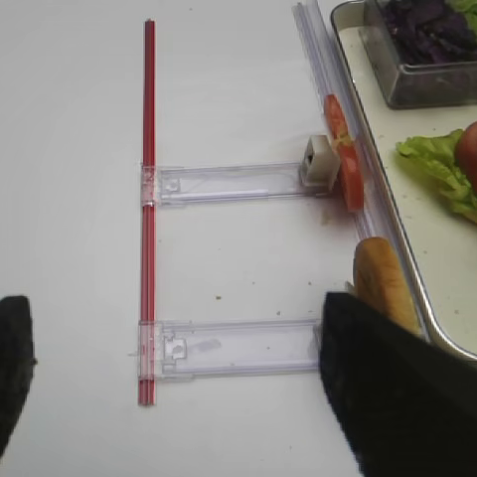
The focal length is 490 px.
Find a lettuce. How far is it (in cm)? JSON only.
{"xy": [429, 156], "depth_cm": 38.7}
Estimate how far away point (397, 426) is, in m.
0.09
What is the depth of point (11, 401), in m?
0.11
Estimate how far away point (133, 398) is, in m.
0.32
